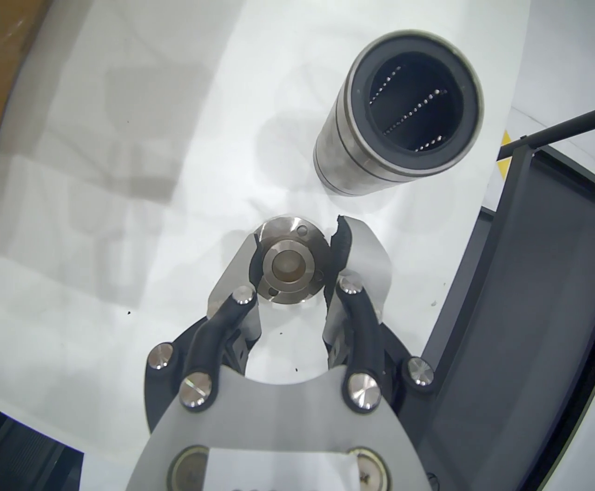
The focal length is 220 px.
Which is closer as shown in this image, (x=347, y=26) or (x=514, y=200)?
(x=347, y=26)

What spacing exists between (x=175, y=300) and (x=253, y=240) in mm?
76

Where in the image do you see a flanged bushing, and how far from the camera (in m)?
(288, 267), 0.129 m

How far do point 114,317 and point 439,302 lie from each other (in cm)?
23.0

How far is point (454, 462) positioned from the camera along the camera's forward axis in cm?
38.3

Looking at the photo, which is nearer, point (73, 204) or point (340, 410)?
point (340, 410)

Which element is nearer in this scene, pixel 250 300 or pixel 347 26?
pixel 250 300

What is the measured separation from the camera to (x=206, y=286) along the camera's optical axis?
147 millimetres

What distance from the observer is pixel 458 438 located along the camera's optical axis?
38.2 centimetres

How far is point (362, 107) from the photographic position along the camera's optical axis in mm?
72

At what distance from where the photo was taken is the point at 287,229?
0.127 m

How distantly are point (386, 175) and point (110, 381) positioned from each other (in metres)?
0.222

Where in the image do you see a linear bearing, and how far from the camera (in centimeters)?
(397, 112), 10.4 centimeters

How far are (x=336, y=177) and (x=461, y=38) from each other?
144 millimetres

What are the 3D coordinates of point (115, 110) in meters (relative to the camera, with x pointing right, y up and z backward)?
(-0.113, 0.083, -0.135)

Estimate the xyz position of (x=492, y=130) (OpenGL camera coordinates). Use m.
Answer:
(0.143, 0.076, -0.143)

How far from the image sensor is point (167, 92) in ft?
0.442

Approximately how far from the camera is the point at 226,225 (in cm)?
14.4

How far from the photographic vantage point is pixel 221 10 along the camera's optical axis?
130mm
